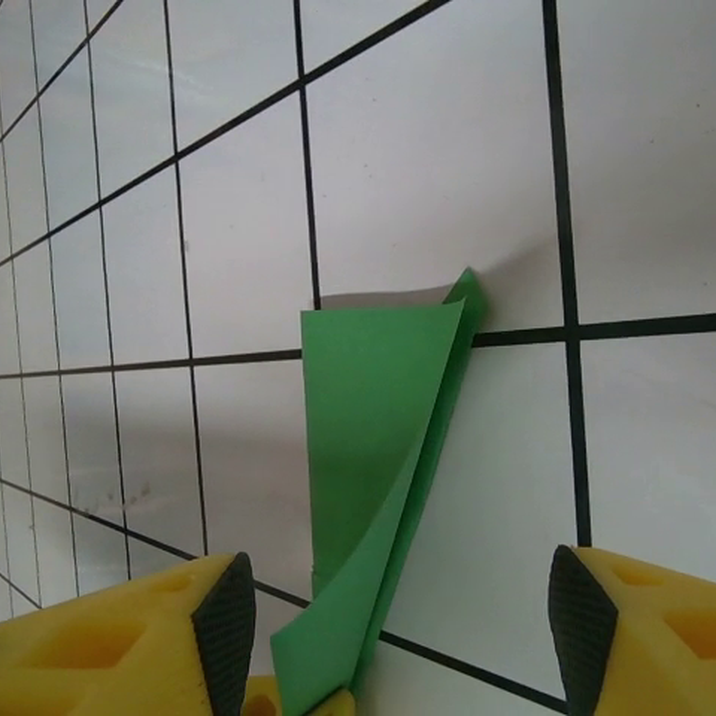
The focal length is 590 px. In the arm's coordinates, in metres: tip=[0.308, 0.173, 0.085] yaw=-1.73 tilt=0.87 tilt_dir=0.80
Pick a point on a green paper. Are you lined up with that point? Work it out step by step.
Green paper: pixel (384, 369)
Spot straight below the gripper: (608, 497)
Offset right in the image ≈ -0.073 m
Offset up in the image ≈ 0.032 m
Image right, in the arm's axes = (cos(yaw), sin(yaw)) = (cos(-1.73), sin(-1.73)) = (-0.159, -0.987)
Image up, in the arm's axes = (-sin(yaw), cos(yaw)) = (0.987, -0.159)
Move = offset right * image right + offset up * image up = -0.073 * (-0.159, -0.987) + 0.032 * (0.987, -0.159) = (0.043, 0.067) m
Goal = tip + move = (0.308, 0.173) + (0.043, 0.067) = (0.351, 0.240) m
Distance to move = sqrt(0.043^2 + 0.067^2) = 0.080 m
Lined up (within 0.02 m)? 0.080 >= 0.02, so no
